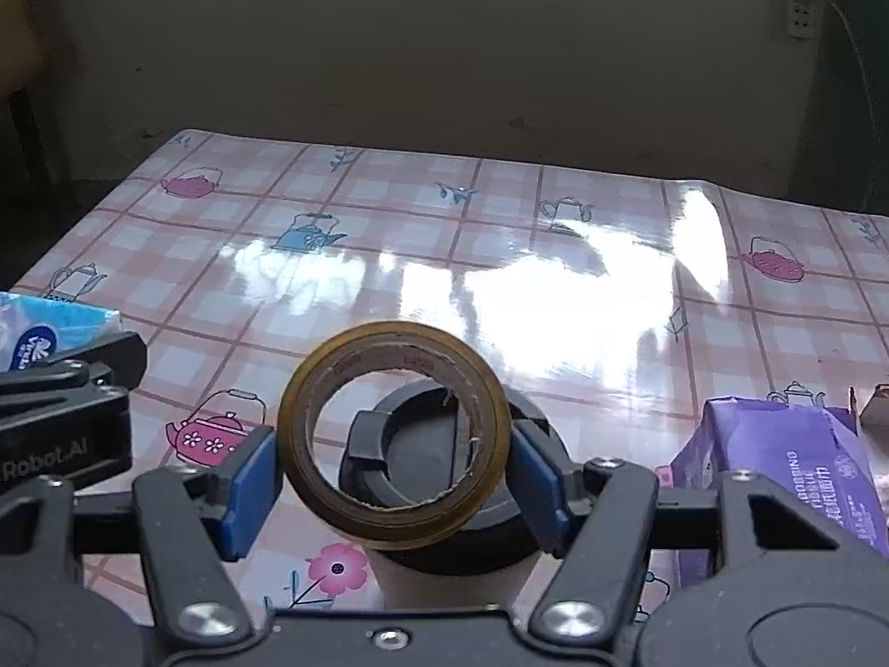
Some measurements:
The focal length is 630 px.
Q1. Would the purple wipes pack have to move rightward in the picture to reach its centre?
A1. No

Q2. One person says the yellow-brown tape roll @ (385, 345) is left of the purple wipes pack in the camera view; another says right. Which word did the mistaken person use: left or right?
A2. Right

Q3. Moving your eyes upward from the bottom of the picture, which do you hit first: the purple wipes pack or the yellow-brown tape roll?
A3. The purple wipes pack

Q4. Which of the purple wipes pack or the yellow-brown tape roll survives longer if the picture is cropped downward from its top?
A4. The purple wipes pack

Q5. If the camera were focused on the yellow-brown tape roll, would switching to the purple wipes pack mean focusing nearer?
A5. No

